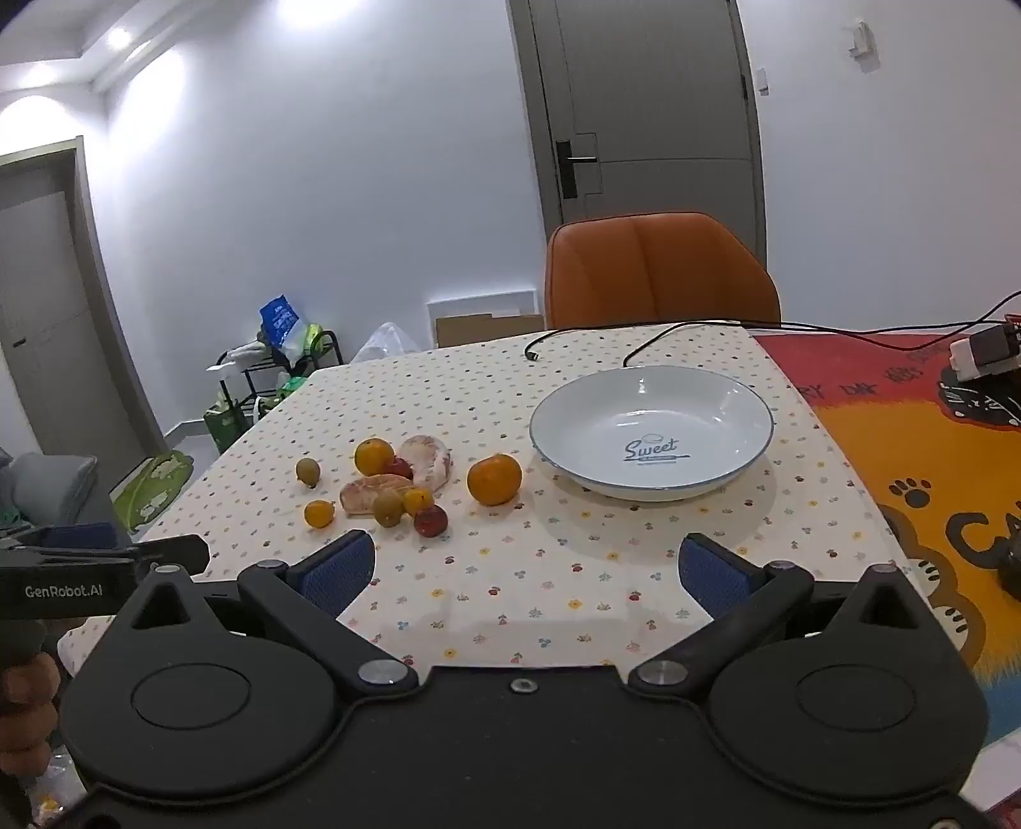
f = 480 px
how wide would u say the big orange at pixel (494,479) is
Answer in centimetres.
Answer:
4.4 centimetres
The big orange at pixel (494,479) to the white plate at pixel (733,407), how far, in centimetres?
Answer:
22.5 centimetres
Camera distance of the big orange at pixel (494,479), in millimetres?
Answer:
364 millimetres
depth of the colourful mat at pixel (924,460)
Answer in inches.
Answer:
12.7 inches
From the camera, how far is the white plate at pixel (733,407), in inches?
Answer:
16.0 inches
